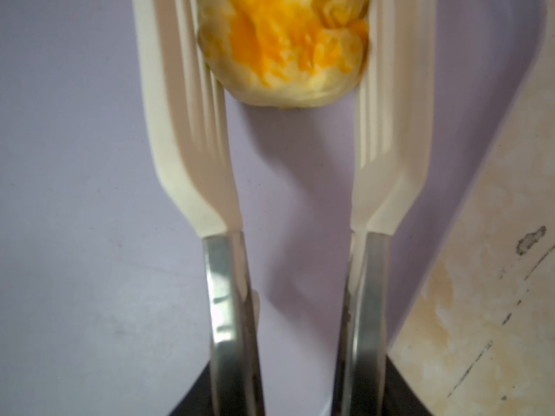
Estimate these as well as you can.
Estimate depth: the spot at pixel column 320, row 386. In m, please.
=> ~0.126 m
Estimate depth: the spot at pixel column 53, row 343. In m, please.
=> ~0.115 m
Estimate depth: the spot at pixel column 23, row 261. In m, please.
=> ~0.109 m
Estimate depth: the spot at pixel column 300, row 351. In m, please.
=> ~0.123 m
Estimate depth: the spot at pixel column 389, row 391. In m, please.
=> ~0.064 m
Estimate depth: the spot at pixel column 80, row 139. In m, please.
=> ~0.103 m
